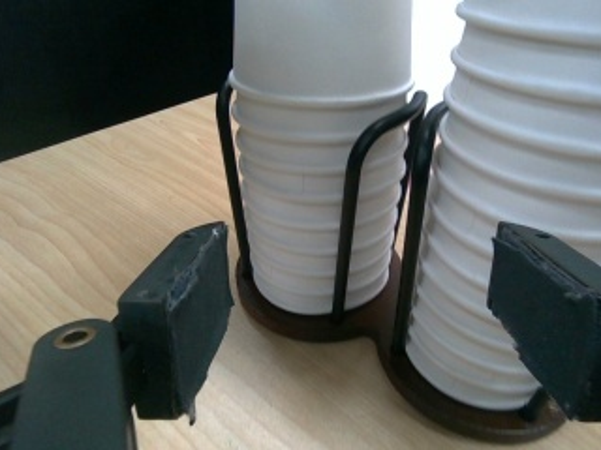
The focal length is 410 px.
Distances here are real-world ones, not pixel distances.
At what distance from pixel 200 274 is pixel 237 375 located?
15.2cm

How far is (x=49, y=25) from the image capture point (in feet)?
3.194

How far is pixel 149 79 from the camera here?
1.168m

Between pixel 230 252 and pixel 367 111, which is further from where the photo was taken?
pixel 230 252

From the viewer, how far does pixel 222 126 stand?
0.679 ft

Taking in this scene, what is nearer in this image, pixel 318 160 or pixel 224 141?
pixel 318 160

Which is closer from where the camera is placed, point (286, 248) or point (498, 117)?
point (498, 117)

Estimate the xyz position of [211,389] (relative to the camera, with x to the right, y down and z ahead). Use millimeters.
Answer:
(-45, 84, 211)

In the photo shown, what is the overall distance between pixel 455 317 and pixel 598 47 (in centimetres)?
10.8

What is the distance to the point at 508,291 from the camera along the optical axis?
0.086m

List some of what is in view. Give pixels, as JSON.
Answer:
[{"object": "dark wire cup holder", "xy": [322, 325]}]

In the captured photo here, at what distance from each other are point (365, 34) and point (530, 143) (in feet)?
0.249

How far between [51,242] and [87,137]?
0.621 feet

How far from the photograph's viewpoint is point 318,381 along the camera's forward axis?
0.211 meters

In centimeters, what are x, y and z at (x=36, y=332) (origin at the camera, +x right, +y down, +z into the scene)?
(-15.2, 6.2, 24.3)

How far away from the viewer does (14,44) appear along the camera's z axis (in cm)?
94.6

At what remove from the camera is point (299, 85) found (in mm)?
161

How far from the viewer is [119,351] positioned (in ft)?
0.209
